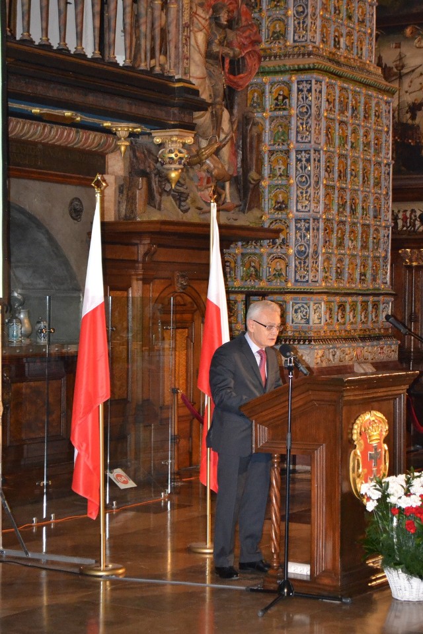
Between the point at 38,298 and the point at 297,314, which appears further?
the point at 297,314

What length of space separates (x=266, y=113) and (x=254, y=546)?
850 cm

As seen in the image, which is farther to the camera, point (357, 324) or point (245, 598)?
point (357, 324)

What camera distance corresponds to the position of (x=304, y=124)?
1836 centimetres

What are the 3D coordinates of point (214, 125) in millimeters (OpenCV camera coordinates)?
(32, -2031, 17829)

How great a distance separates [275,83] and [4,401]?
19.9ft

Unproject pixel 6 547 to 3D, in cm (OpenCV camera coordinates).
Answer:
(-150, 168, 1227)

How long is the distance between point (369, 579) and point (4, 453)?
429 centimetres

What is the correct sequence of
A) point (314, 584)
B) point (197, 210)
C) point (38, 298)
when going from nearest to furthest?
point (314, 584)
point (38, 298)
point (197, 210)

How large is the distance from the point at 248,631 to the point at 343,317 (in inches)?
416

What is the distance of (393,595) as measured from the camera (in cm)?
1004

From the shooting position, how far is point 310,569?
33.0 feet

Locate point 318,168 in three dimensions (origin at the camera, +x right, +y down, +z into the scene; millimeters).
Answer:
(1187, -1639, 18560)

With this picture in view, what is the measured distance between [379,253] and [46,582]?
34.8 ft

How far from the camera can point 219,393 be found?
10.7m

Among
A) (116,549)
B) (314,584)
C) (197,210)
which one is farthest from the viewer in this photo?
(197,210)

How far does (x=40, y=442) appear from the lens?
1414 cm

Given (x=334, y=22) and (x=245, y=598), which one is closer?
(x=245, y=598)

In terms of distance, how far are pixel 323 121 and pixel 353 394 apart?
8.83 meters

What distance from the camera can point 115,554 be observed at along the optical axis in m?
12.1

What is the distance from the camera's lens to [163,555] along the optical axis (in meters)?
12.0

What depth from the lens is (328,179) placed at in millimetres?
18728

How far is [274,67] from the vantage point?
18.5 metres
